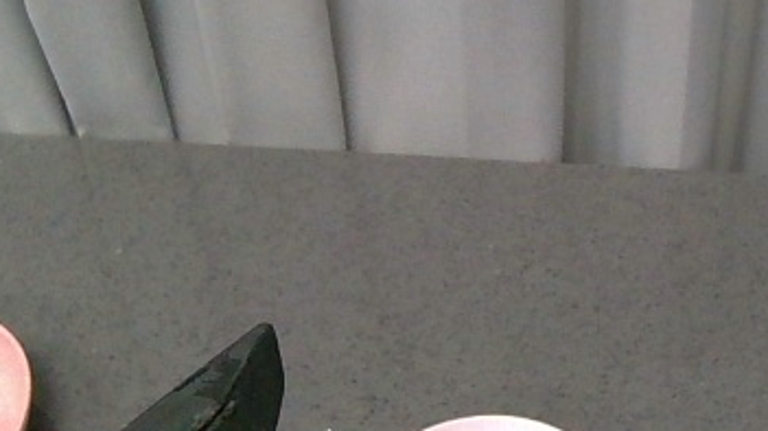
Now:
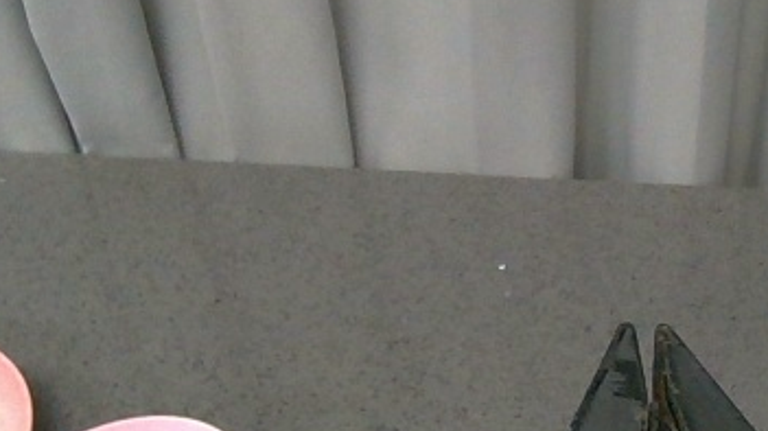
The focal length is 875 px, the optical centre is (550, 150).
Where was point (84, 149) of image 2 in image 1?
[79, 132]
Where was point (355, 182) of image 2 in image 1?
[347, 164]
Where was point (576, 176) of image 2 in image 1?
[564, 160]
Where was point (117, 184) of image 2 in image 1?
[112, 167]
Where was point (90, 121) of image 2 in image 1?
[86, 104]
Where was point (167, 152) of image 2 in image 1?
[161, 134]
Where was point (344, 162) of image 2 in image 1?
[337, 146]
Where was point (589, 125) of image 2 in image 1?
[578, 111]
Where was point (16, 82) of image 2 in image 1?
[12, 65]
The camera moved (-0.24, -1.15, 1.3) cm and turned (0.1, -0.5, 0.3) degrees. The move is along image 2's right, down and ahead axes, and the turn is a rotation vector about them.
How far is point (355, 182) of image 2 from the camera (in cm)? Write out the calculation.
In image 1: (347, 164)
Lens distortion: small
Without the rotation = (347, 164) rotated by (-0.1, 0.5, -0.3) degrees = (355, 167)
Parallax in y = 167 - 182 = -15 px
Pixels from centre = 167 - 150 = 17 px
Depth = (focal length * move down - pixels from centre * move ahead) / parallax = (875 * (-1.15) - 17 * 1.3) / (-15) = (-1006.25 - 22.1) / (-15) = -1028.35 / (-15) = 68.6 cm
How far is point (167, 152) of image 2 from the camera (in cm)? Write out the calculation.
In image 1: (161, 134)
Lens distortion: small
Without the rotation = (161, 134) rotated by (-0.1, 0.5, -0.3) degrees = (170, 138)
Parallax in y = 138 - 152 = -14 px
Pixels from centre = 138 - 150 = -12 px
Depth = (focal length * move down - pixels from centre * move ahead) / parallax = (875 * (-1.15) - (-12) * 1.3) / (-14) = (-1006.25 - (-15.6)) / (-14) = -990.65 / (-14) = 70.8 cm
